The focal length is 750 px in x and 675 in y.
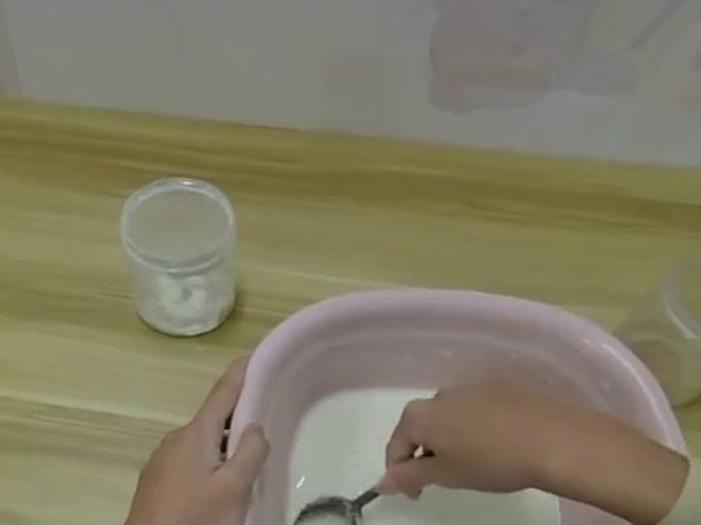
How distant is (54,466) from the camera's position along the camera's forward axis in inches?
20.09

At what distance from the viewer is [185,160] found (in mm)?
704

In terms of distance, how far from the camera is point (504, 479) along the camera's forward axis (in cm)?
41.3

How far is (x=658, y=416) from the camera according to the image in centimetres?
51.3

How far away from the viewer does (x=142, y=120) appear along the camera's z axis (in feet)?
2.395

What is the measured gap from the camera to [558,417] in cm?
41.0

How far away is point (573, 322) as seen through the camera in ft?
1.778

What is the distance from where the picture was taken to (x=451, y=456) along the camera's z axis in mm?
433

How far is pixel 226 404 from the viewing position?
0.461 m
